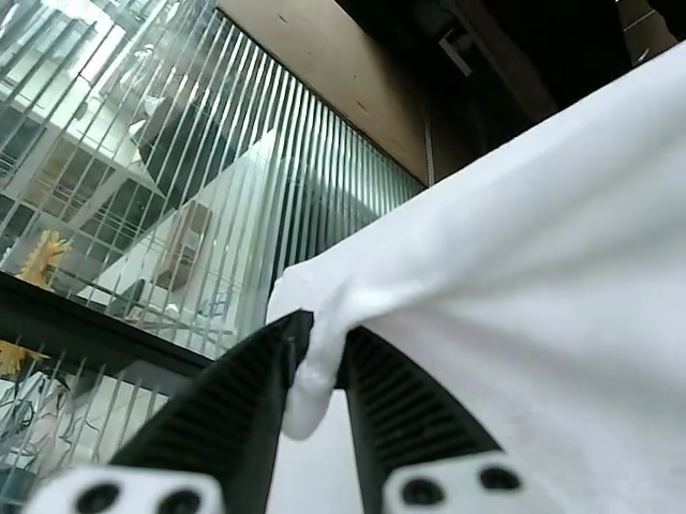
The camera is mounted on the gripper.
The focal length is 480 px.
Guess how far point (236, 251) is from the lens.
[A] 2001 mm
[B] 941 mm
B
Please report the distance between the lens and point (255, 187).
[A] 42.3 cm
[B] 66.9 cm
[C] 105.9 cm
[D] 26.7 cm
C
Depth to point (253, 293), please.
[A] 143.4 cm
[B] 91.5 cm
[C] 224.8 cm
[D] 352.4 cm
B
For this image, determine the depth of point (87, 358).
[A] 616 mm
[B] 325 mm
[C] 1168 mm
A
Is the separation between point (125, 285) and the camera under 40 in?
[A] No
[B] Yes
B
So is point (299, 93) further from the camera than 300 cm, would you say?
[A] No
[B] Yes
A
